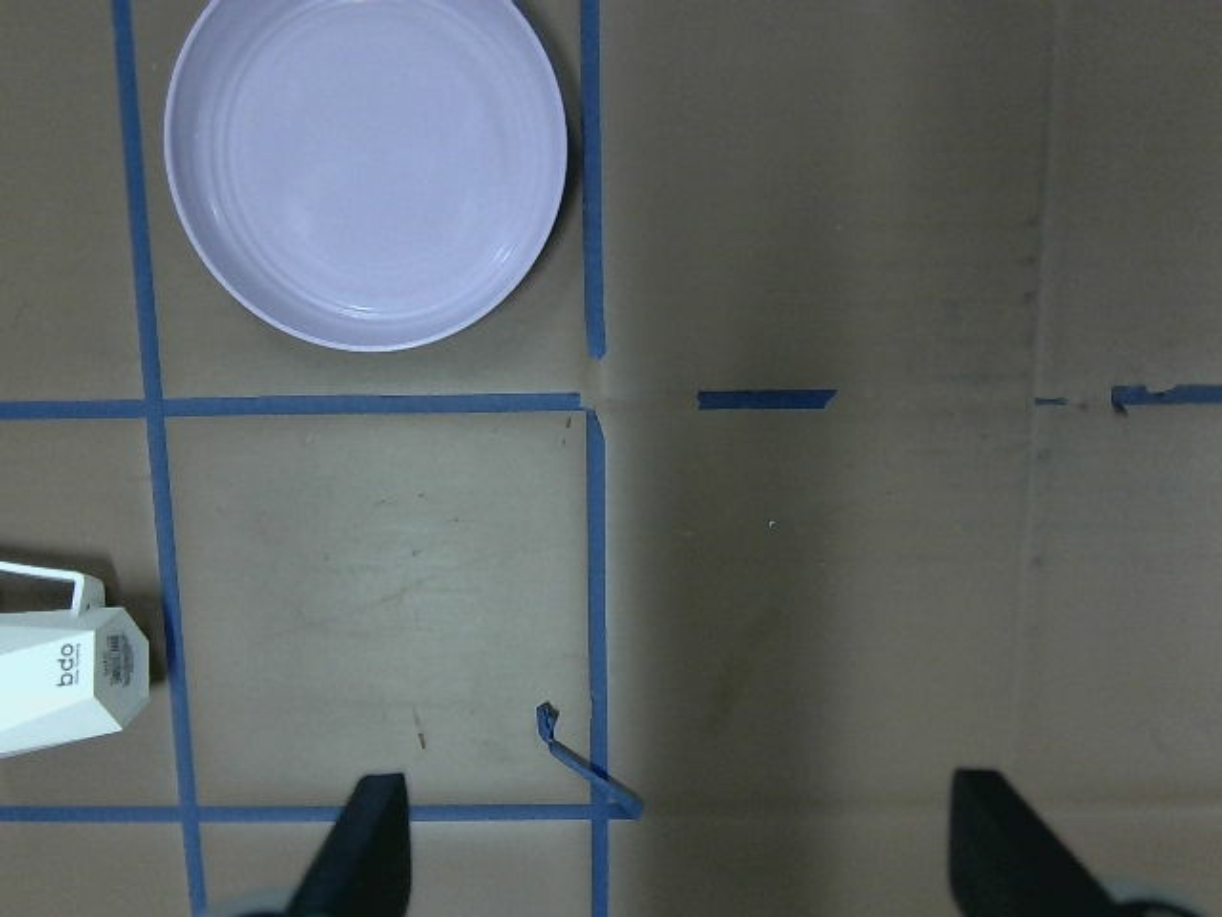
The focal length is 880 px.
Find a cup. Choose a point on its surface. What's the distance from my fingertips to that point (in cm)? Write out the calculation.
Where the fingertips would meet: at (684, 778), depth ≈ 16.0 cm
Cup: at (54, 684), depth ≈ 43.6 cm
Forward = object depth - fingertip depth = 43.6 - 16.0 = 27.6 cm
Right of the fingertips ≈ -29.2 cm
Down from the fingertips ≈ 5.5 cm
Straight-line distance = √(forward² + right² + down²) = √(27.6² + (-29.2)² + 5.5²) = 40.6 cm
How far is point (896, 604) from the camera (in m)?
0.496
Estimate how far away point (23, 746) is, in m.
0.439
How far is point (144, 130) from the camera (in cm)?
45.7
